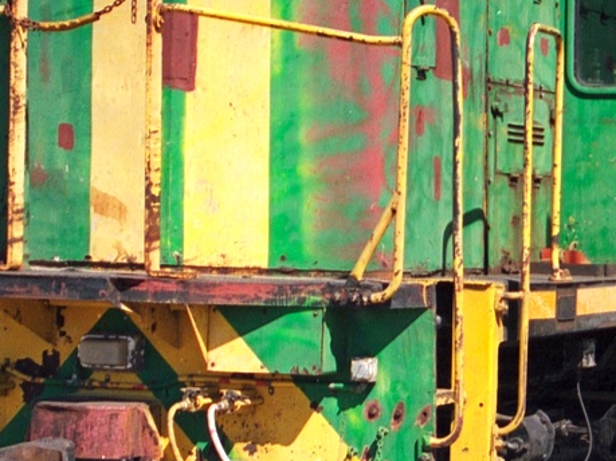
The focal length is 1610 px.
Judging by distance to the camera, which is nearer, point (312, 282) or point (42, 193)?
point (312, 282)

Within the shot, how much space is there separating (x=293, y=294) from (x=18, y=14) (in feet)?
4.79

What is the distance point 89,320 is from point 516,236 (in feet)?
6.74

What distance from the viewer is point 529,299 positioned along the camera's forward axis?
19.7 ft

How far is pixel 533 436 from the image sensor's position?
652 centimetres

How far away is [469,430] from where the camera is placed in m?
5.83

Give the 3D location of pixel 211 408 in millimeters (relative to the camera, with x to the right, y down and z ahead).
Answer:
(-338, 628, 5774)

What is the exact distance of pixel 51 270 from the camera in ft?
20.8

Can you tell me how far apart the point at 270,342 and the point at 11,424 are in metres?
1.18

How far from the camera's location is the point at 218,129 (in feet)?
20.5

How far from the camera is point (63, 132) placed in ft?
21.6

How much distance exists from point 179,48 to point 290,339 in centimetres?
131

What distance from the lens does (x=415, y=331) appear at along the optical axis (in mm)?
5699

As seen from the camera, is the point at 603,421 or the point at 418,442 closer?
the point at 418,442

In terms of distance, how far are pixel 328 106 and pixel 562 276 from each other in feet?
4.25

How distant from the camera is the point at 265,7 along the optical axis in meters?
6.32

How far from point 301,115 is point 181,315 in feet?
3.14

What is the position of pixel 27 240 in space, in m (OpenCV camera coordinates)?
(-1.12, 0.04, 6.63)

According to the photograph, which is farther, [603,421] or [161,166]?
[603,421]

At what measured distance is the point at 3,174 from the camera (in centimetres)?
681

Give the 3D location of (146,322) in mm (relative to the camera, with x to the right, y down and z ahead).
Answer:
(-577, 330, 5905)
